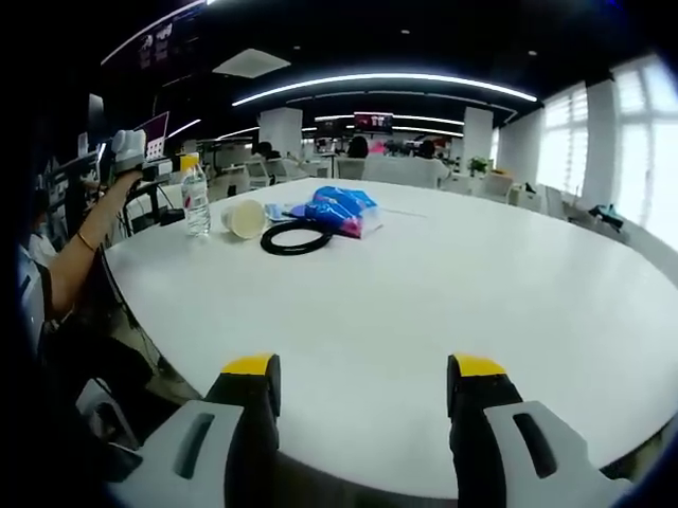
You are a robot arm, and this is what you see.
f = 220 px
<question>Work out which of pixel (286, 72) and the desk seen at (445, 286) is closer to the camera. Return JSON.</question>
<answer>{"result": "desk seen at (445, 286)"}</answer>
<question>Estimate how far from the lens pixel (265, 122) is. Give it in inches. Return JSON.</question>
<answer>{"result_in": 189.5}</answer>
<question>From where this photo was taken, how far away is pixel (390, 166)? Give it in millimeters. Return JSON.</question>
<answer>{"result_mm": 1597}</answer>
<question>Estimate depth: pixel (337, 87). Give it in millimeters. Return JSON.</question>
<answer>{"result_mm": 4220}</answer>
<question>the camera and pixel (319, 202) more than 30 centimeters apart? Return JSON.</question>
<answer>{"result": true}</answer>
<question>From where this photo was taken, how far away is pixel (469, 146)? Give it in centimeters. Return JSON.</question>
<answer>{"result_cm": 483.8}</answer>
